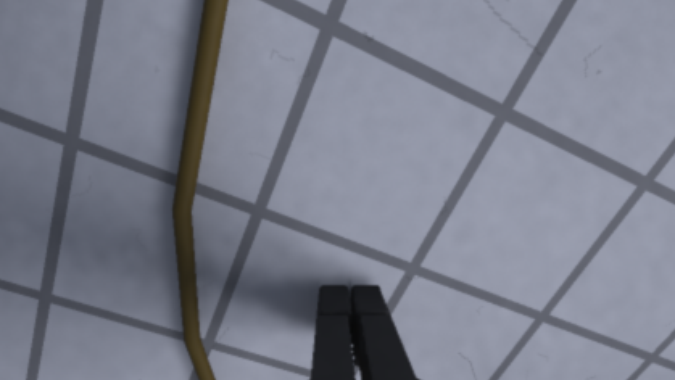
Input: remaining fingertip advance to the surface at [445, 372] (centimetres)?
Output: 0.5cm
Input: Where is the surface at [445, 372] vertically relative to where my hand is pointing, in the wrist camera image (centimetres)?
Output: down 3.2cm
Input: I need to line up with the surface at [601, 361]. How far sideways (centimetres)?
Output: right 10.1cm
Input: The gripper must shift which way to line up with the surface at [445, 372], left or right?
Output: right
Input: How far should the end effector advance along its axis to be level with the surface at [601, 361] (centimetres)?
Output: 0.8cm
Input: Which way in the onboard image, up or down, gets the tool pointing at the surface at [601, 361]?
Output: down
